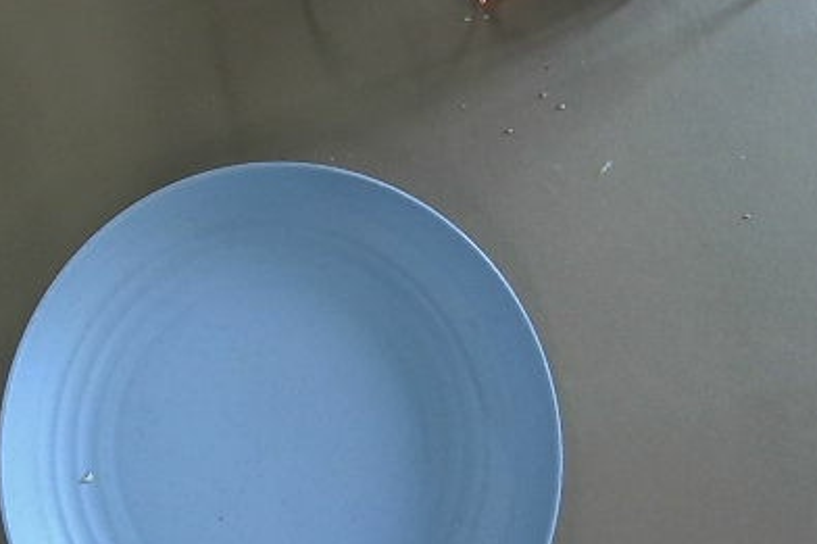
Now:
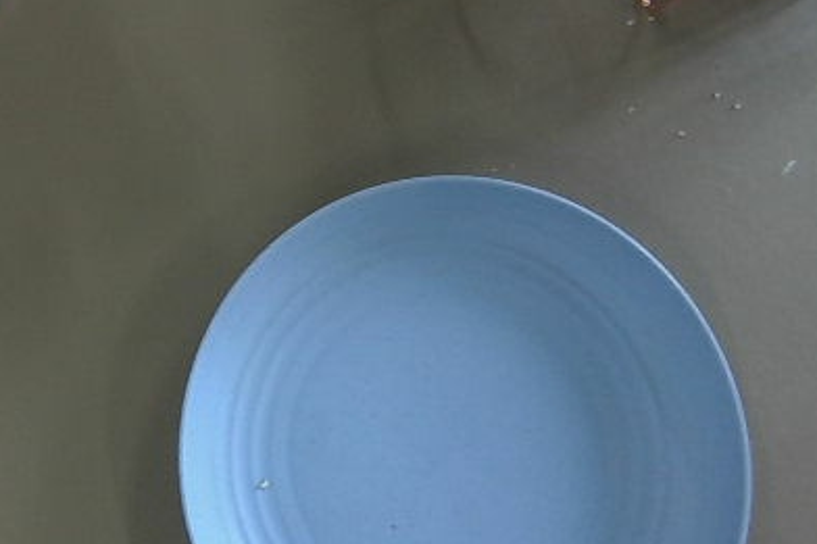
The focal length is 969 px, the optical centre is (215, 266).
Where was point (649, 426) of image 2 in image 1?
[471, 416]
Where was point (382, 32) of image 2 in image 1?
[225, 13]
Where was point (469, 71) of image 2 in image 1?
[311, 58]
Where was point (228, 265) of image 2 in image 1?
[58, 247]
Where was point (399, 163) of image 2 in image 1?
[237, 148]
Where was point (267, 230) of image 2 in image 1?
[101, 212]
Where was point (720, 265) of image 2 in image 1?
[541, 261]
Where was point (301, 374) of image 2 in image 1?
[131, 362]
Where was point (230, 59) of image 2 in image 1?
[66, 31]
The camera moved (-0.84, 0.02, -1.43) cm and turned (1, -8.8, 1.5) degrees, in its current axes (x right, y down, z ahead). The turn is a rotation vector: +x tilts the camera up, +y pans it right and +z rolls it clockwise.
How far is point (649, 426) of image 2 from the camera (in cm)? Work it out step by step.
In image 1: (471, 416)
Lens distortion: small
Corrected for the turn = (471, 416) rotated by (-1, 8.8, -1.5) degrees = (644, 433)
Shift in y = 433 - 426 = 7 px, too small to triangulate
Depth by eye: about 40.4 cm
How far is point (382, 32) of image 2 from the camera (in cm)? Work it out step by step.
In image 1: (225, 13)
Lens distortion: small
Corrected for the turn = (225, 13) rotated by (-1, 8.8, -1.5) degrees = (368, 26)
Shift in x = 368 - 382 = -14 px
Pixels from centre = 368 - 215 = 153 px
Depth = (focal length * move right - pixels from centre * move ahead) / shift = (969 * (-0.84) - 153 * (-1.43)) / (-14) = (-813.96 - (-218.79)) / (-14) = -595.17 / (-14) = 42.5 cm
